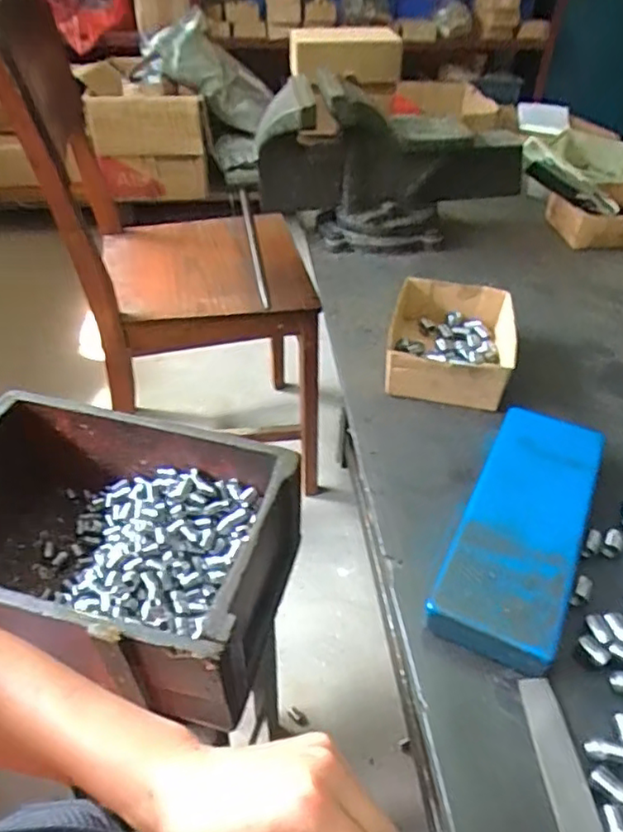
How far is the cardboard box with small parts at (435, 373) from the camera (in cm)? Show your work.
Edges: (451, 282), (451, 406)
Physical span ≈ 13.3 cm
Span in pixels = 406 - 282 = 124 px
Focal length ≈ 620 px
Distance from the camera = focal length × physical span / span in pixels = 620 × 13.3 / 124 = 66.5 cm
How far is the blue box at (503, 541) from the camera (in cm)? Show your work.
Edges: (560, 421), (482, 656)
Physical span ≈ 19.9 cm
Span in pixels = √((560 - 482)² + (656 - 421)²) = 248 px
Distance from the camera = focal length × physical span / span in pixels = 620 × 19.9 / 248 = 49.8 cm
